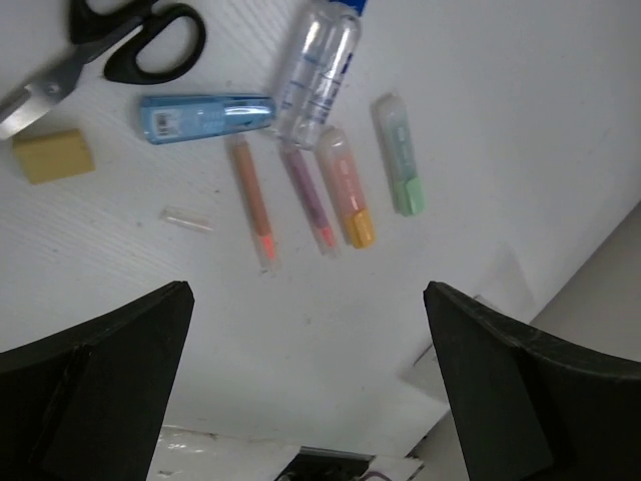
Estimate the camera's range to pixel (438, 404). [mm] Roughly 684 millimetres
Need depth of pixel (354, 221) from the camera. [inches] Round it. Roughly 13 inches
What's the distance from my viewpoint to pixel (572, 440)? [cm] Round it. Roughly 6 centimetres
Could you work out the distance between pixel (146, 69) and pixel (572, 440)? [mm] Roughly 244 millimetres
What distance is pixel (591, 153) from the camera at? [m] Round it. Roughly 0.52 metres
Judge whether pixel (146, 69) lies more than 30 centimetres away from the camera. No
